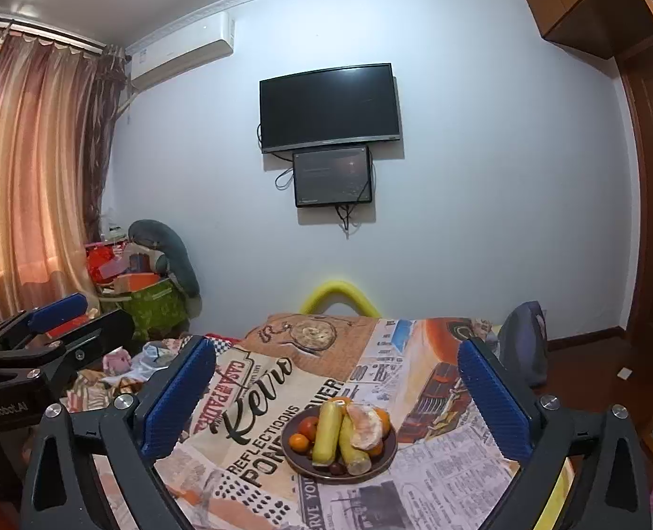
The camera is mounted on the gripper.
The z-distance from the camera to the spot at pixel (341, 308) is 161 centimeters.
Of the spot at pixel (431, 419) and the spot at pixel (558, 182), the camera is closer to the spot at pixel (431, 419).
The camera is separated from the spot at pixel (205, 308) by 179 centimeters.
